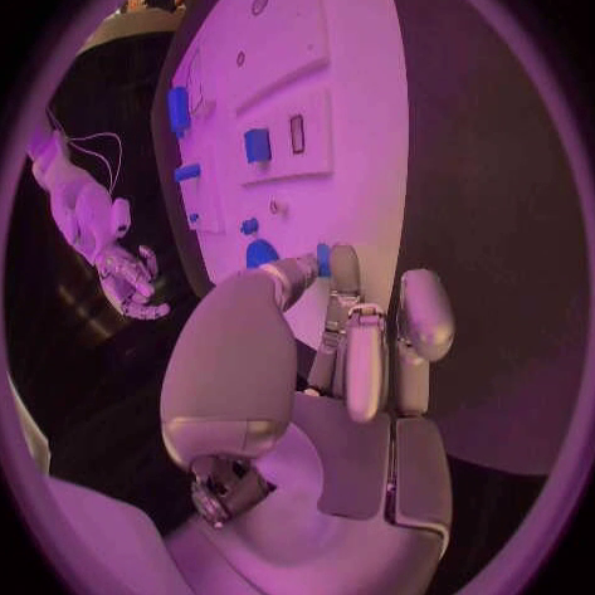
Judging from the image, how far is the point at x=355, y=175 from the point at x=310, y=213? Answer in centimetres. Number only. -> 4.6
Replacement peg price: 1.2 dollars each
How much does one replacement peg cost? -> 1.2 dollars
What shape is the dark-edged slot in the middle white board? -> It is a narrow rectangle.
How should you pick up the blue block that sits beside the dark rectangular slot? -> Grip it gently by two opposite sides and lift it straight up.
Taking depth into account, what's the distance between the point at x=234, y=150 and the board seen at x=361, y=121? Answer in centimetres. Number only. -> 13.7
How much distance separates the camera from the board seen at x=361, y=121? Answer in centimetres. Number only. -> 8.2
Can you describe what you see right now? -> A robotic hand is in the foreground near a white table with pale boards and several blue pieces, and another robot arm and hand is off to the left, all under a purple tint.
